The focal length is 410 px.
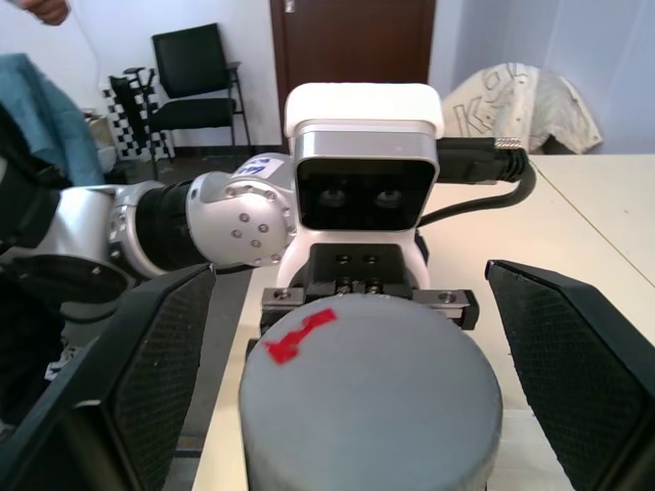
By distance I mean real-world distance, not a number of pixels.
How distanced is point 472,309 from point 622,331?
0.077 metres

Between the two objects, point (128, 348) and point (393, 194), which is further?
point (393, 194)

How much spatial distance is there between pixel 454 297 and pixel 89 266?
21.3 centimetres

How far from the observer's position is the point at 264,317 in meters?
0.139

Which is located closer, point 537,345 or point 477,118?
point 537,345

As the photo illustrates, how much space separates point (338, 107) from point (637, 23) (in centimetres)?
114.8

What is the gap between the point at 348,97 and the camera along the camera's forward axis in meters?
0.125

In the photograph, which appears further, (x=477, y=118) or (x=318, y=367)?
(x=477, y=118)

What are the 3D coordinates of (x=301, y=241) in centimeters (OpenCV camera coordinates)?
(-0.8, 0.0, 16.4)

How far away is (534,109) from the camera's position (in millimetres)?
1160

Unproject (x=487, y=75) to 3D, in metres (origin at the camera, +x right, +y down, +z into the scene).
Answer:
(0.561, -0.568, 1.363)

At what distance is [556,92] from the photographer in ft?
3.757

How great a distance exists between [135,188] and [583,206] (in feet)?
1.715

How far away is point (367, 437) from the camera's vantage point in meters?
0.065

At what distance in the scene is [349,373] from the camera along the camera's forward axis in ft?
0.245

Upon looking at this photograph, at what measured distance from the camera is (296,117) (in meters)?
0.125

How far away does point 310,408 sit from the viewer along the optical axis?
0.227 feet
